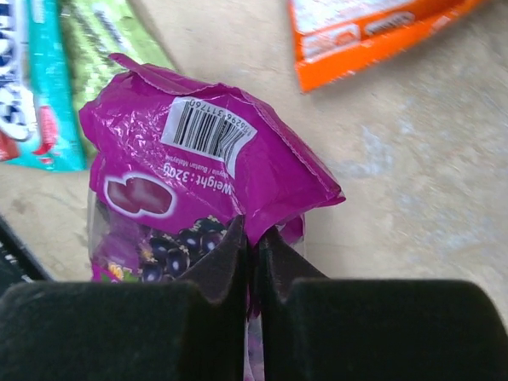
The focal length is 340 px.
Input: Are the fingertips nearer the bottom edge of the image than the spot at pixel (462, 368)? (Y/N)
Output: N.
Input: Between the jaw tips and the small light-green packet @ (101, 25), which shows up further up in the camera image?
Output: In the camera image, the small light-green packet @ (101, 25) appears further up.
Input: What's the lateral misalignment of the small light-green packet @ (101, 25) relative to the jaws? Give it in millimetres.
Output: Probably 92 mm to the left.
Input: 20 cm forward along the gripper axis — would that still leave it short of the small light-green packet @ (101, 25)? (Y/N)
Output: N.
